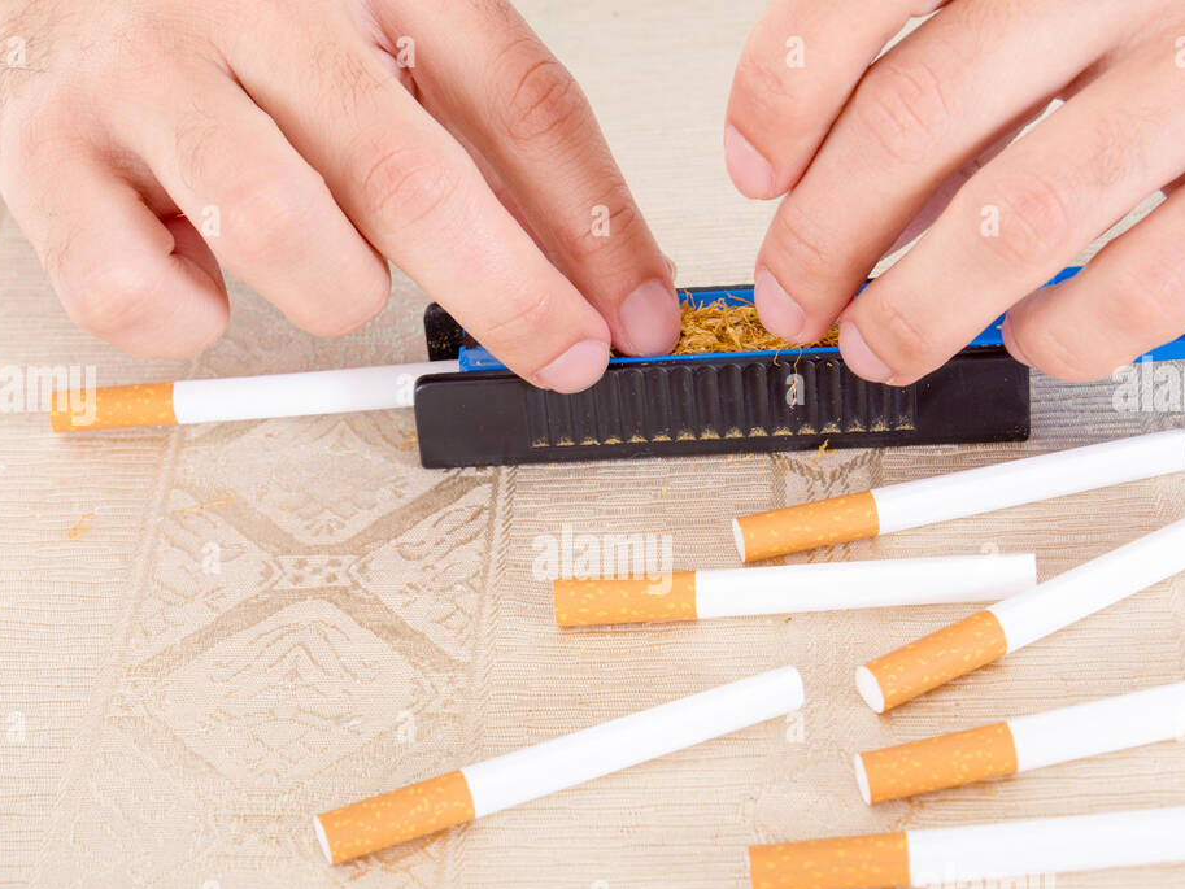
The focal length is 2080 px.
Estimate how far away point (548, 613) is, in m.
0.306
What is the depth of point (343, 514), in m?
0.323
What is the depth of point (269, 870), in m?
0.277
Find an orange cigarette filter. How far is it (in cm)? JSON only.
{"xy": [828, 864], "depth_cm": 26.7}
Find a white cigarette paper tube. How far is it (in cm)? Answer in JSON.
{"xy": [1023, 846], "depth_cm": 26.6}
